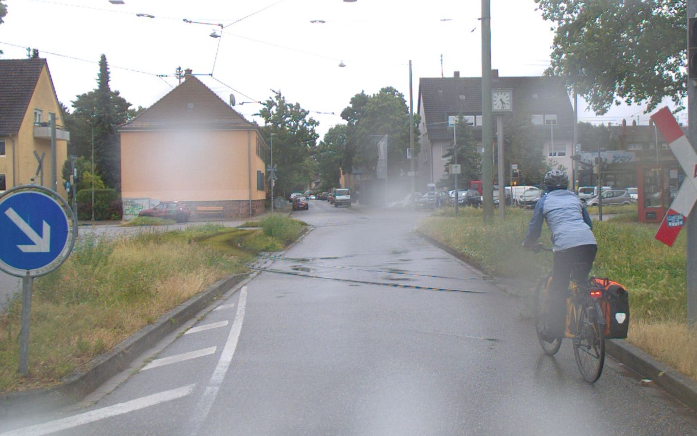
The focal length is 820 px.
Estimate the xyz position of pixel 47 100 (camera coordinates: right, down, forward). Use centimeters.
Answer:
(-2666, -1001, 7427)

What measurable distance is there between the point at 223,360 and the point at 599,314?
10.9 feet

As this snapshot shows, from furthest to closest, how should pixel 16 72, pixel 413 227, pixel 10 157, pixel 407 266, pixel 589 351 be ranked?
1. pixel 16 72
2. pixel 10 157
3. pixel 413 227
4. pixel 407 266
5. pixel 589 351

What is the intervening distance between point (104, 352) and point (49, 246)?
0.89 metres

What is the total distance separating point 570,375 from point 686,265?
7.01 meters

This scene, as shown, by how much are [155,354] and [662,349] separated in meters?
4.32

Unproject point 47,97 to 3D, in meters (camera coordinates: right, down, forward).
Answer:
(-26.66, -10.26, 74.22)

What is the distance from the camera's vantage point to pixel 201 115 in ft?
215

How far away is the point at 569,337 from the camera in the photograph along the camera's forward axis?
22.7ft

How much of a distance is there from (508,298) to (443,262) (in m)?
6.44

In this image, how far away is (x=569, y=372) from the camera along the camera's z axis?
262 inches

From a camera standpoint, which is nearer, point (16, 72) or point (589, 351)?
point (589, 351)

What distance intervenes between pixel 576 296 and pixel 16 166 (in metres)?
67.8

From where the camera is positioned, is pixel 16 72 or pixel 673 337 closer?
pixel 673 337

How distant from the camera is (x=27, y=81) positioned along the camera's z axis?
71872 mm

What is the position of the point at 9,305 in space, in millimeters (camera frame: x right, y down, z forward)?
(-3704, 910, 9278)

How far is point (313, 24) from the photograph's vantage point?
21.7 metres

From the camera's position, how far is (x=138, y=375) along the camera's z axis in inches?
260

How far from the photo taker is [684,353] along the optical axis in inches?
263

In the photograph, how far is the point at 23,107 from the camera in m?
69.4

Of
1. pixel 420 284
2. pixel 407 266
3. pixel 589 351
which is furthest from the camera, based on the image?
pixel 407 266

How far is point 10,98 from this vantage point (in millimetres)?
70449

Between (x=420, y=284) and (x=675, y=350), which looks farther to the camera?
(x=420, y=284)
